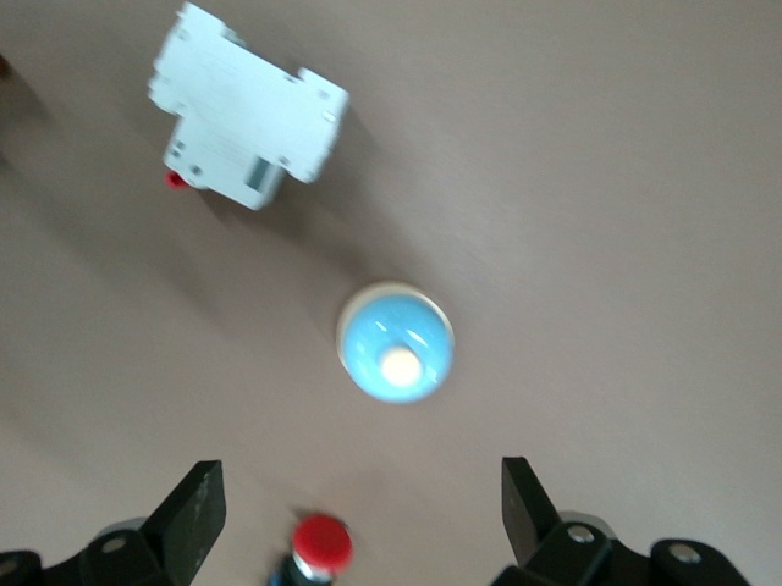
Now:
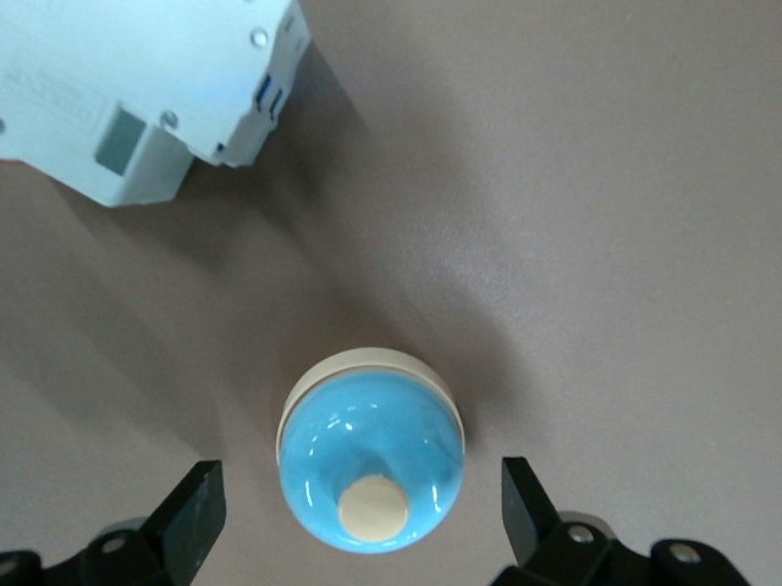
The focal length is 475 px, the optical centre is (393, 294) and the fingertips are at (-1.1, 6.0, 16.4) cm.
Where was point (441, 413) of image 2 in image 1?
[439, 322]
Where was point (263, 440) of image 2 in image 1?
[328, 344]
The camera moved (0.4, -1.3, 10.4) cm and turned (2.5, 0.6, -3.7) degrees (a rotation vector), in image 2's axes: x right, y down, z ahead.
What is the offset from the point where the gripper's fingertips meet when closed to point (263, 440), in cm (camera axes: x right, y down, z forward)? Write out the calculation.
Same point in image 1: (328, 344)
Lens distortion: small
Corrected for the turn = (328, 344) rotated by (-2.5, -0.6, 3.7) degrees = (319, 361)
Disparity in y = 361 - 440 = -79 px
Pixels from centre = 361 - 294 = 67 px
Depth = (focal length * move down - pixels from centre * move ahead) / disparity = (475 * (-1.3) - 67 * 10.4) / (-79) = (-617.5 - 696.8) / (-79) = -1314.3 / (-79) = 16.6 cm
Right of the camera = (x - centre x) * depth / focal length = (263 - 393) * 16.6 / 475 = -4.5 cm
Down from the camera = (y - centre y) * depth / focal length = (440 - 294) * 16.6 / 475 = 5.1 cm
Offset = (right, down, depth) - fingertips = (-4.5, 5.1, 16.6) - (-1.1, 6.0, 16.4) = (-3.4, -0.9, 0.2) cm
Between the fingers? maybe
